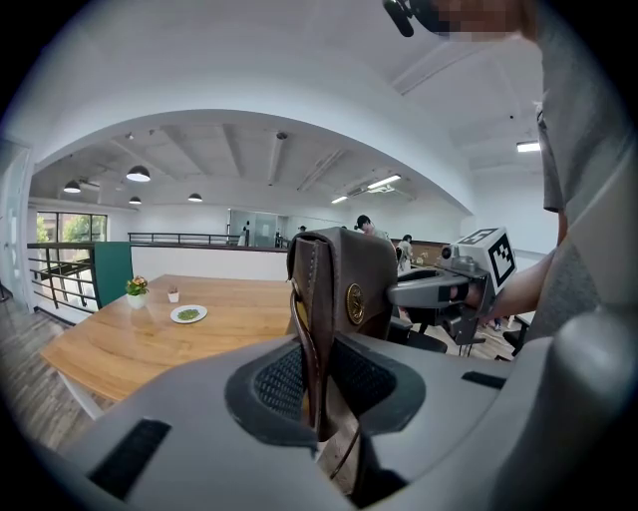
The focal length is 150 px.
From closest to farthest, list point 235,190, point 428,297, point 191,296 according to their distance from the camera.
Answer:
point 428,297 → point 191,296 → point 235,190

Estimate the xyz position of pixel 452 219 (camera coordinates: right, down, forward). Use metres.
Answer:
(3.316, -0.914, 2.963)

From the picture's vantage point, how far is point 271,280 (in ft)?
3.796

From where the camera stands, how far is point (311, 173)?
4.621 m

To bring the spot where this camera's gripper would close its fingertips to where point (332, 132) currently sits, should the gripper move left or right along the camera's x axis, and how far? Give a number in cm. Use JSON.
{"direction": "right", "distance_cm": 12.8}

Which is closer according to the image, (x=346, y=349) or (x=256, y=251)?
(x=346, y=349)

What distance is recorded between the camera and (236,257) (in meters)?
1.059

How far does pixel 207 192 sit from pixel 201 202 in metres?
0.465

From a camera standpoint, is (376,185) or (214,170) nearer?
(376,185)

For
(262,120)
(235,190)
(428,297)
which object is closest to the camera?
(428,297)

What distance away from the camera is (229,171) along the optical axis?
4.633 m

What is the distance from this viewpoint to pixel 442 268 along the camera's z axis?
0.628 ft

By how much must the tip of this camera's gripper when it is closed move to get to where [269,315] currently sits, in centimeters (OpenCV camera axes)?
(-23.1, 22.1, 53.0)

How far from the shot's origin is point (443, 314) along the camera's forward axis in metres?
0.174

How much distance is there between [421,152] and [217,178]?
21.546 feet

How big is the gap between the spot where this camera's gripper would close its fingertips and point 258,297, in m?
0.801

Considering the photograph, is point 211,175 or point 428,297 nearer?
point 428,297

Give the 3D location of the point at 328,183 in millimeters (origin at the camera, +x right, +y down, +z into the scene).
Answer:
(361, -2681, 5215)

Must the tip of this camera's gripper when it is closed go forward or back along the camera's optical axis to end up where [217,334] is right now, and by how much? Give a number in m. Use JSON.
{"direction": "forward", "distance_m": 0.328}

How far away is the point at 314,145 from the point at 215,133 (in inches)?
100.34

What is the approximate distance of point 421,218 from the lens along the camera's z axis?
12.226 ft

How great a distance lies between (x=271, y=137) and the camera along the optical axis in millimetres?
3047

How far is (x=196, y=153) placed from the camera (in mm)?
3326

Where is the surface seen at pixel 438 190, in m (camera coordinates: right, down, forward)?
(1.907, -1.050, 1.918)

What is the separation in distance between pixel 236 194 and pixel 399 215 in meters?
5.994

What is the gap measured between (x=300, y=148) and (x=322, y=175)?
1.407 m

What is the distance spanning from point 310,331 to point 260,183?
6.624m
